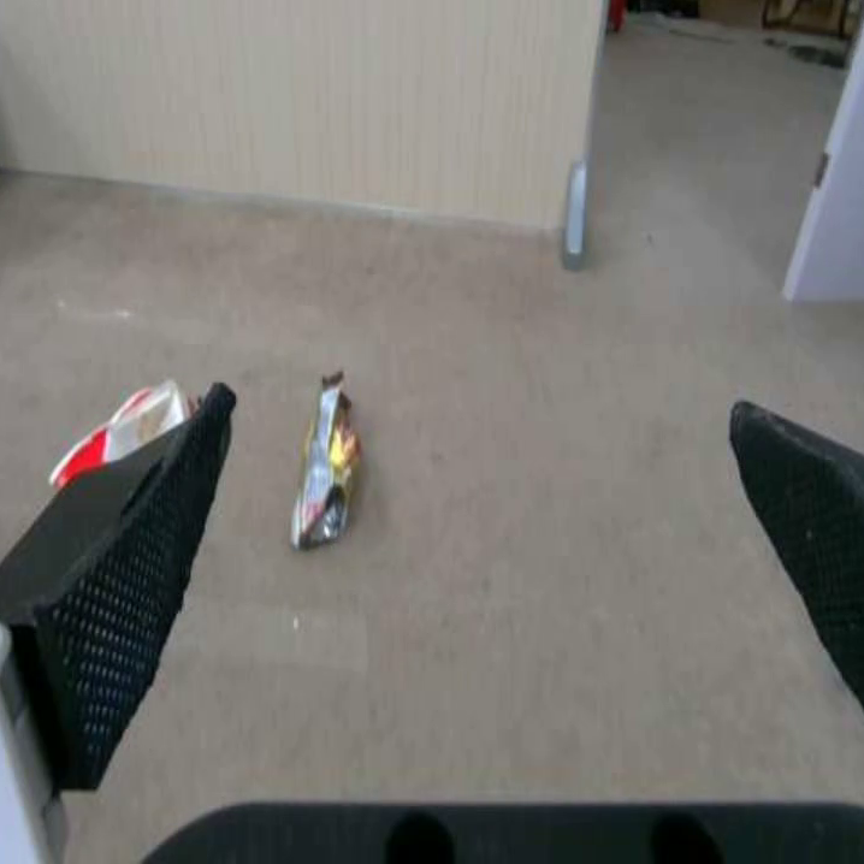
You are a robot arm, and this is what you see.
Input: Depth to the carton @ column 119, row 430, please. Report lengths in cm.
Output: approx. 64.0 cm
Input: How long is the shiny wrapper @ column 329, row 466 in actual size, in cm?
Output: approx. 18.1 cm
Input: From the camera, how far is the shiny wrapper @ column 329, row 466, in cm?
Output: approx. 67.0 cm
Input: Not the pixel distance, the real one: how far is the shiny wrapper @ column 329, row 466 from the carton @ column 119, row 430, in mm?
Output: approx. 227 mm
